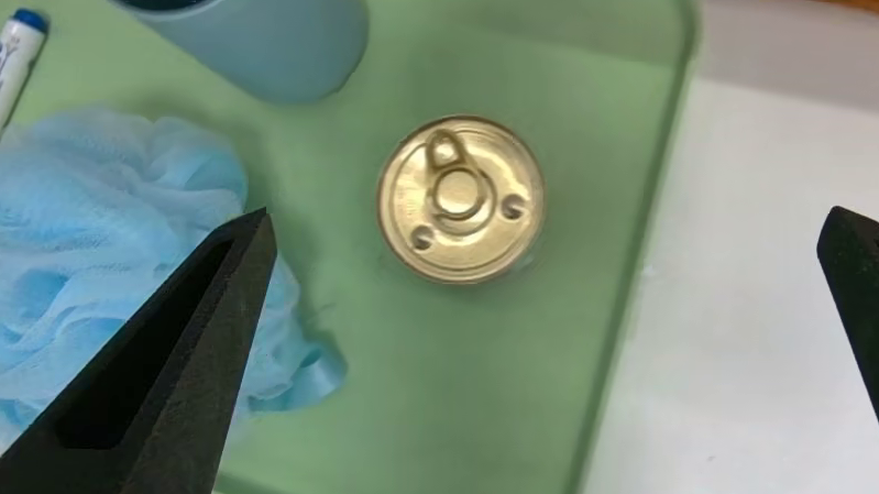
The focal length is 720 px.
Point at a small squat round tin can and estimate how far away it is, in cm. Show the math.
Location: (460, 182)
Endpoints: (378, 200), (544, 200)
Size in the image = 544 − 378 = 166 px
Actual size ≈ 6.4 cm
Distance from the camera = focal length × actual size ÷ size in the image = 720 × 6.4 ÷ 166 = 27.8 cm
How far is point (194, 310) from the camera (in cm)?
9.5
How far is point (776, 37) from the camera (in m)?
0.30
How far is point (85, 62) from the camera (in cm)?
34.8
